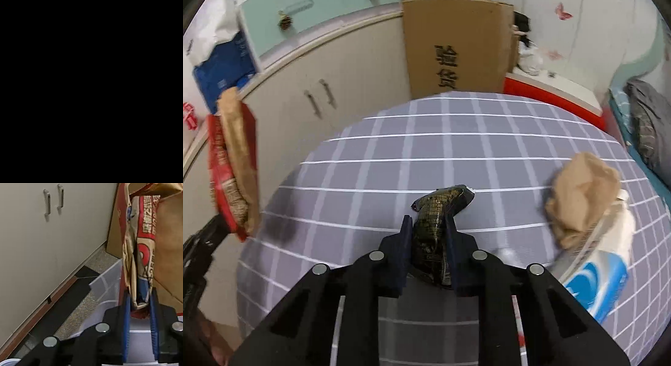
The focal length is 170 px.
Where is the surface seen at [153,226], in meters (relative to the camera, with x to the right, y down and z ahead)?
(0.039, -0.031, 0.101)

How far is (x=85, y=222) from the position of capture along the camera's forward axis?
0.84 metres

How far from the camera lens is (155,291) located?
10.2cm

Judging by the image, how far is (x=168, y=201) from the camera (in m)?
0.10

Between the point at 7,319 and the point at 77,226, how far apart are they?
0.54 metres

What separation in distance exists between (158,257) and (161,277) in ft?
0.04

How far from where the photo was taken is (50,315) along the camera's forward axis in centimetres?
89.7

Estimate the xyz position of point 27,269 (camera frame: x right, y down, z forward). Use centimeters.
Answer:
(-25.9, -1.4, 65.3)

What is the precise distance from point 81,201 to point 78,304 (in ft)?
1.78

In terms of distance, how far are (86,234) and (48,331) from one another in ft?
1.82

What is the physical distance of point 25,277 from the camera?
2.168 feet

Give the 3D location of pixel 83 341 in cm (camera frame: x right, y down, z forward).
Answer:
(-0.5, 3.0, 7.3)

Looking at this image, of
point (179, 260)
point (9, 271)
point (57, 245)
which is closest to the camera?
point (179, 260)

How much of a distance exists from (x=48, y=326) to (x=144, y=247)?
33.46 inches

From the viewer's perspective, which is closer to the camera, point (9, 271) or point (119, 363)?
point (119, 363)

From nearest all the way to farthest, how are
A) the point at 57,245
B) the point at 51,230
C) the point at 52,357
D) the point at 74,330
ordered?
the point at 52,357
the point at 51,230
the point at 57,245
the point at 74,330

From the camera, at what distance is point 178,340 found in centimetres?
6.8

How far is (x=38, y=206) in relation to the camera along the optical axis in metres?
0.54

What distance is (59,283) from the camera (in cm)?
92.8

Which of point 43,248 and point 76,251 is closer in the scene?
point 43,248

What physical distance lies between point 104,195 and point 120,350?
2.961ft

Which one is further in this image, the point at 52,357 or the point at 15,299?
the point at 15,299

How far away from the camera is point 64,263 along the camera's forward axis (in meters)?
0.88
